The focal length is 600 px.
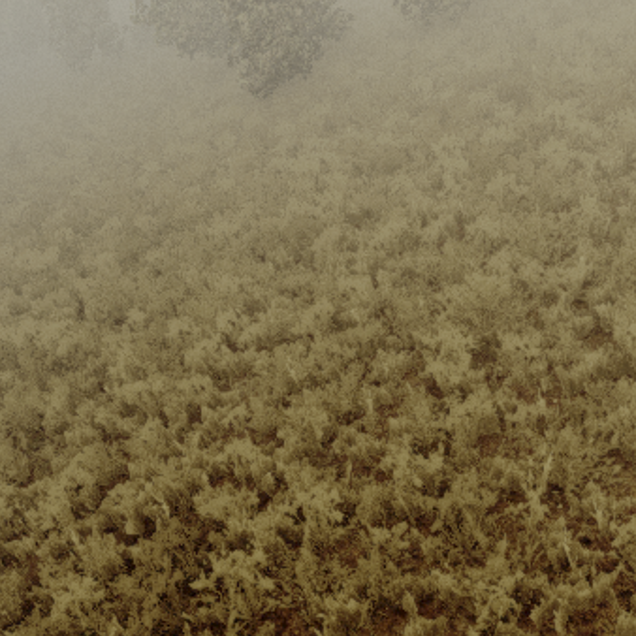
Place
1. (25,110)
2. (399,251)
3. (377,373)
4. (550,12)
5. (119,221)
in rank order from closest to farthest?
(377,373)
(399,251)
(119,221)
(550,12)
(25,110)

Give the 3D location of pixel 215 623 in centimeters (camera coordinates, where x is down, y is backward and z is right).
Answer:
(265, -500, -90)

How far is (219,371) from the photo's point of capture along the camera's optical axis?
25.4 ft

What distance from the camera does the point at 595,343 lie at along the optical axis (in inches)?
264

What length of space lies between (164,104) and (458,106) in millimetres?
12792

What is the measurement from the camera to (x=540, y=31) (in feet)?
51.0

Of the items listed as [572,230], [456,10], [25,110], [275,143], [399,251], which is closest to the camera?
[572,230]

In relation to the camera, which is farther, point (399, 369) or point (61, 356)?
point (61, 356)

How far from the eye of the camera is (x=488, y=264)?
788 cm

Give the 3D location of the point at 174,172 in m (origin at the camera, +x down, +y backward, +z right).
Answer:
(-3.52, -14.69, -3.56)

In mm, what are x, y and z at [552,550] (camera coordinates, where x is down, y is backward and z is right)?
(1747, -4532, 1733)

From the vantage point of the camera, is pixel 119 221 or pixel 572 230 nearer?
pixel 572 230

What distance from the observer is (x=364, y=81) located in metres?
17.0

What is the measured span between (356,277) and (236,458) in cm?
328

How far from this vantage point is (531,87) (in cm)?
1248

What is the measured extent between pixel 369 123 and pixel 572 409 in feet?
30.2

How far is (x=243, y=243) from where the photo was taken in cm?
1049

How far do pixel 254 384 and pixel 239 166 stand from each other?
747 cm

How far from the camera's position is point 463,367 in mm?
6355

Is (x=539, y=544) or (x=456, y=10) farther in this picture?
(x=456, y=10)

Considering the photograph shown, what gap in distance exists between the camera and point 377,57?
58.7 ft

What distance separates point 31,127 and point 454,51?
1626 cm

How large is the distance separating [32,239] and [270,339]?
819 cm
